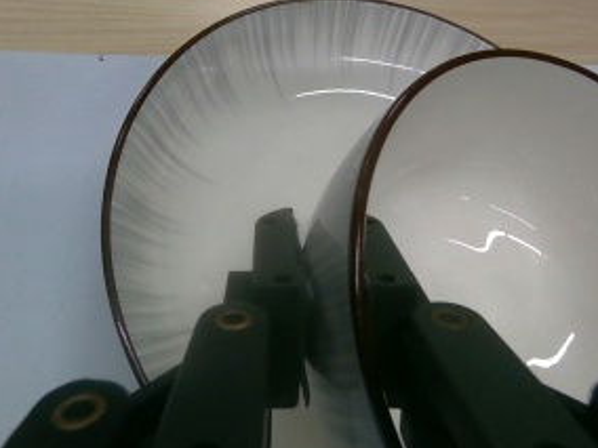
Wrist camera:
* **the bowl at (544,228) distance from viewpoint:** 6.2 in.
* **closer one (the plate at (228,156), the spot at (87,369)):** The spot at (87,369).
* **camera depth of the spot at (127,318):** 4.0 in.
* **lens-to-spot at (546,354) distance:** 5.9 in.
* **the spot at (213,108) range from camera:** 5.8 in.
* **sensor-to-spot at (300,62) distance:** 6.5 in.
